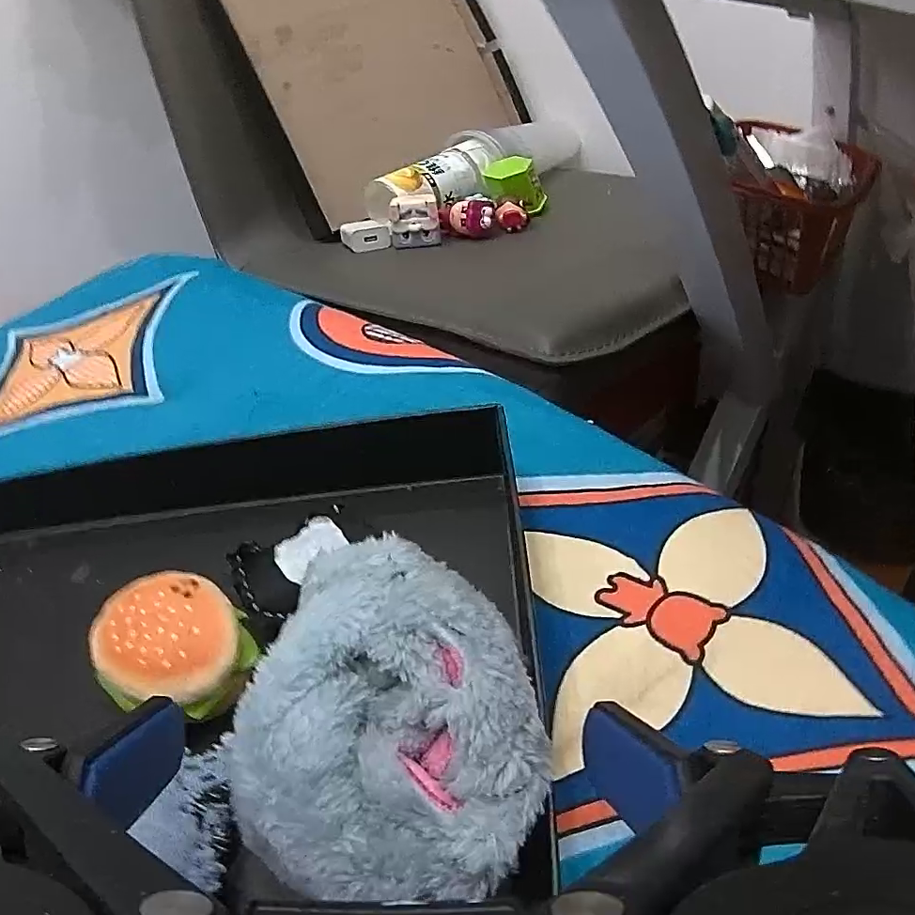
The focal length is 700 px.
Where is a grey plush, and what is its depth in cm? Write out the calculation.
Location: (394, 718)
Edge pixels: (247, 686), (552, 777)
Size in pixels = sqrt((552 - 247)^2 + (777 - 686)^2) = 318 px
Physical size: about 7.4 cm
Distance from the camera = focal length * physical size / size in pixels = 700 * 7.4 / 318 = 16.3 cm
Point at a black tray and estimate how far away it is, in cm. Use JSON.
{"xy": [8, 577], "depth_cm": 30.4}
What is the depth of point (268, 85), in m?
0.59
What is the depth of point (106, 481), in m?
0.30
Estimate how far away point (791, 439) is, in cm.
54.5
